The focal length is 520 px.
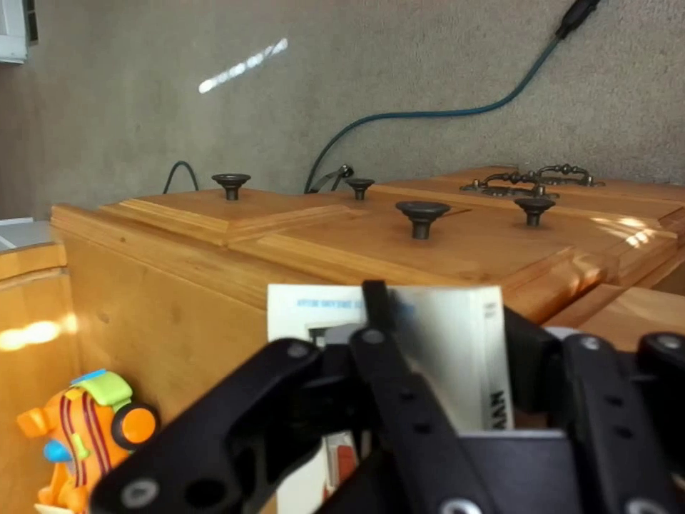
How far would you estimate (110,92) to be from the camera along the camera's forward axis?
6.588 ft

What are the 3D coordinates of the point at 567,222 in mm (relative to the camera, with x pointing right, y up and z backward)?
(187, 29, -443)

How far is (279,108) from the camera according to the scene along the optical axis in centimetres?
135.3

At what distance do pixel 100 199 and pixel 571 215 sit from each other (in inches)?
85.85

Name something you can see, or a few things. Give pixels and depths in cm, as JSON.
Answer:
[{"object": "orange toy", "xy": [87, 428], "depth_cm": 31.9}, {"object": "white paperback book", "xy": [472, 356], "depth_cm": 13.7}]

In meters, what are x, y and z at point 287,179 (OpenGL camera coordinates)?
(-0.145, 0.205, -1.379)

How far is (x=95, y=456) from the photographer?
0.318 meters

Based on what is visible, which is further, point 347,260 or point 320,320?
point 347,260

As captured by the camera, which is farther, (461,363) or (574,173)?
(574,173)

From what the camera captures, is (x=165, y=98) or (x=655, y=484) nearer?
(x=655, y=484)

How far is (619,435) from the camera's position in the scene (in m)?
0.087

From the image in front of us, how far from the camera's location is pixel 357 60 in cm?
114.4

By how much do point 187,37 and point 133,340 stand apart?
1475mm

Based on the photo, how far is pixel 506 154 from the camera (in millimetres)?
947

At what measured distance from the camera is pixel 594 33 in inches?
32.18

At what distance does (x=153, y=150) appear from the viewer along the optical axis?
6.109 ft

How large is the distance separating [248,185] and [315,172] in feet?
0.958

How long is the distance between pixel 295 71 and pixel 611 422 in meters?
1.299
